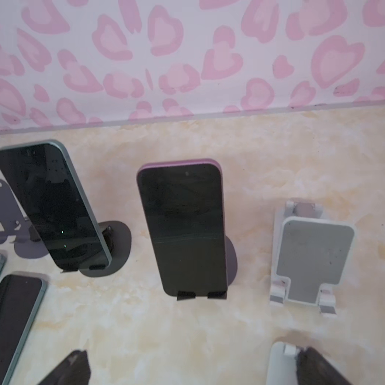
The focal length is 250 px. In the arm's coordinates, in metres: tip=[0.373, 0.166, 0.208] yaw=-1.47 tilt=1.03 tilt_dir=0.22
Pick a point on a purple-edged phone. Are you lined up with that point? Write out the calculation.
Purple-edged phone: pixel (186, 230)
Spot straight below the gripper: (223, 376)
Error right in the picture ≈ -0.018 m
Error up in the picture ≈ 0.105 m
Picture right, in the arm's axes = (cos(yaw), sin(yaw)) = (cos(-1.47), sin(-1.47)) = (0.101, -0.995)
Picture up, in the arm's axes = (-sin(yaw), cos(yaw)) = (0.995, 0.101)
Move = error right × picture right + error up × picture up = -0.018 × (0.101, -0.995) + 0.105 × (0.995, 0.101) = (0.103, 0.029) m
New position = tip + move = (0.373, 0.166) + (0.103, 0.029) = (0.476, 0.195) m
Length of the move = √(0.103² + 0.029²) = 0.107 m
Lined up (within 0.02 m)? 0.107 ≥ 0.02, so no
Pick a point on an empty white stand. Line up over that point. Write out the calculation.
Empty white stand: pixel (315, 249)
Spot straight below the gripper: (223, 376)
Error right in the picture ≈ 0.100 m
Error up in the picture ≈ 0.097 m
Picture right, in the arm's axes = (cos(yaw), sin(yaw)) = (cos(-1.47), sin(-1.47)) = (0.101, -0.995)
Picture up, in the arm's axes = (-sin(yaw), cos(yaw)) = (0.995, 0.101)
Move = error right × picture right + error up × picture up = 0.100 × (0.101, -0.995) + 0.097 × (0.995, 0.101) = (0.107, -0.090) m
New position = tip + move = (0.373, 0.166) + (0.107, -0.090) = (0.480, 0.076) m
Length of the move = √(0.107² + (-0.090)²) = 0.140 m
Lined up to begin with (within 0.02 m)? 0.140 ≥ 0.02, so no
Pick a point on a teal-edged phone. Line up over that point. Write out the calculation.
Teal-edged phone: pixel (53, 205)
Spot straight below the gripper: (223, 376)
Error right in the picture ≈ -0.156 m
Error up in the picture ≈ 0.142 m
Picture right, in the arm's axes = (cos(yaw), sin(yaw)) = (cos(-1.47), sin(-1.47)) = (0.101, -0.995)
Picture up, in the arm's axes = (-sin(yaw), cos(yaw)) = (0.995, 0.101)
Move = error right × picture right + error up × picture up = -0.156 × (0.101, -0.995) + 0.142 × (0.995, 0.101) = (0.126, 0.170) m
New position = tip + move = (0.373, 0.166) + (0.126, 0.170) = (0.499, 0.336) m
Length of the move = √(0.126² + 0.170²) = 0.212 m
Lined up to begin with (within 0.02 m)? 0.212 ≥ 0.02, so no
